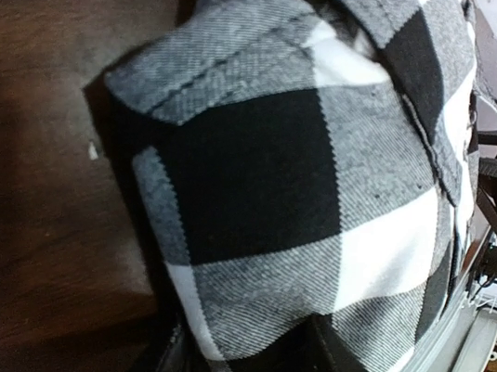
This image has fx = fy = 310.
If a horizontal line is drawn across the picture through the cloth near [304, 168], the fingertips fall below it.
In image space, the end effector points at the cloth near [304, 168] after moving up.
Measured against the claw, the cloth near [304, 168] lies right.
